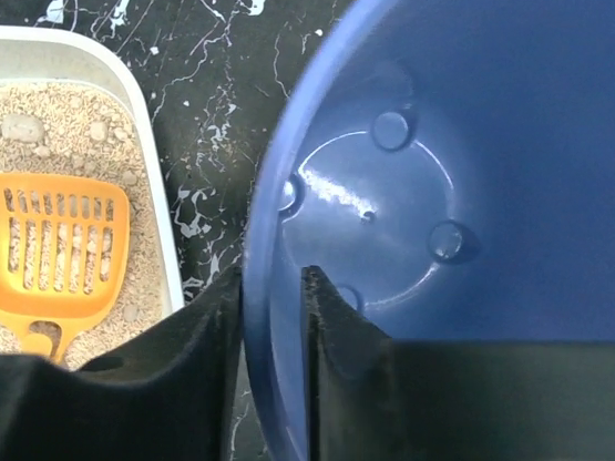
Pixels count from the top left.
From the lens, the bucket at [511, 174] is about 24.0 centimeters away.
Depth-wise, along the approach, the yellow slotted plastic scoop lies in front of the fingers by 14.2 centimeters.
The side offset from the fingertips to the yellow slotted plastic scoop works out to 18.0 centimeters to the left.
I need to move sideways to line up with the bucket at [511, 174], and the move is 11.7 centimeters to the right.
